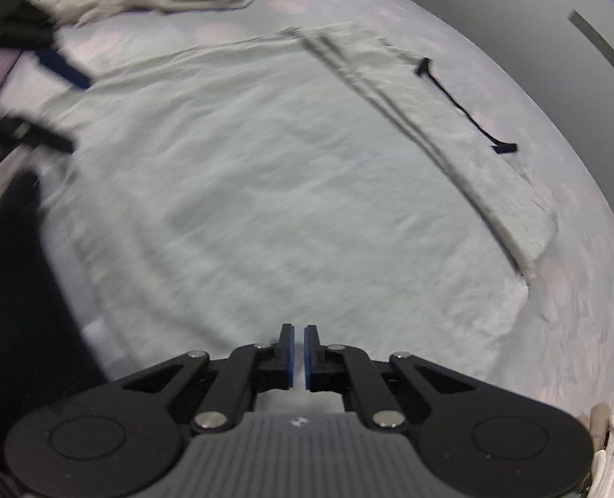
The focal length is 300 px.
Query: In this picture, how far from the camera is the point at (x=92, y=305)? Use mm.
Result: 148
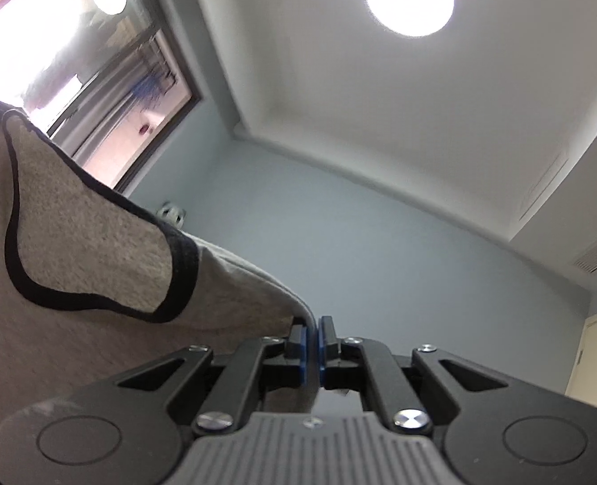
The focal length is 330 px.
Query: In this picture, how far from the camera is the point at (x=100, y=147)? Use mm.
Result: 1929
